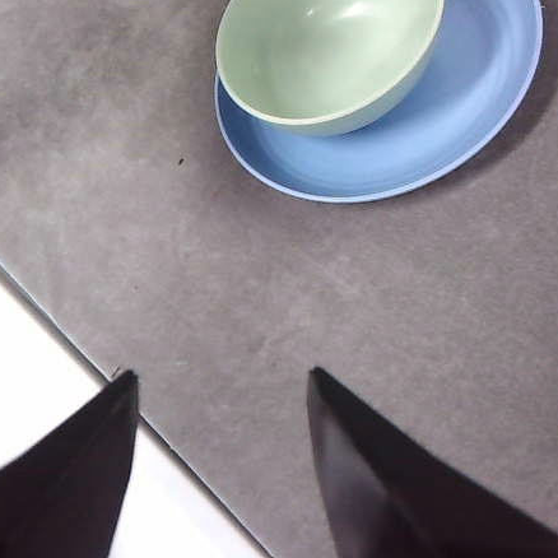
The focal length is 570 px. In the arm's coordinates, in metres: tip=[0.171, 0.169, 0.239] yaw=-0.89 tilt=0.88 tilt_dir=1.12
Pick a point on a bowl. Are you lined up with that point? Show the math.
Bowl: at (328, 29)
Where the gripper would land if lowered straight down: (407, 454)
Gap right in the picture ≈ -0.020 m
Gap up in the picture ≈ 0.279 m
Picture right, in the arm's axes = (cos(yaw), sin(yaw)) = (cos(-0.89), sin(-0.89)) = (0.629, -0.777)
Picture up, in the arm's axes = (-sin(yaw), cos(yaw)) = (0.777, 0.629)
Move = gap right × picture right + gap up × picture up = -0.020 × (0.629, -0.777) + 0.279 × (0.777, 0.629) = (0.204, 0.191) m
Target = tip + move = (0.171, 0.169) + (0.204, 0.191) = (0.375, 0.360) m
Length of the move = √(0.204² + 0.191²) = 0.279 m
Lined up (within 0.02 m)? 0.279 ≥ 0.02, so no
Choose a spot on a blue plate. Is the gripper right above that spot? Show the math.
Blue plate: at (478, 77)
Where the gripper would land if lowered straight down: (407, 454)
Gap right in the picture ≈ 0.067 m
Gap up in the picture ≈ 0.213 m
Picture right, in the arm's axes = (cos(yaw), sin(yaw)) = (cos(-0.89), sin(-0.89)) = (0.629, -0.777)
Picture up, in the arm's axes = (-sin(yaw), cos(yaw)) = (0.777, 0.629)
Move = gap right × picture right + gap up × picture up = 0.067 × (0.629, -0.777) + 0.213 × (0.777, 0.629) = (0.208, 0.082) m
Target = tip + move = (0.171, 0.169) + (0.208, 0.082) = (0.379, 0.251) m
Length of the move = √(0.208² + 0.082²) = 0.224 m
Lined up (within 0.02 m)? 0.224 ≥ 0.02, so no
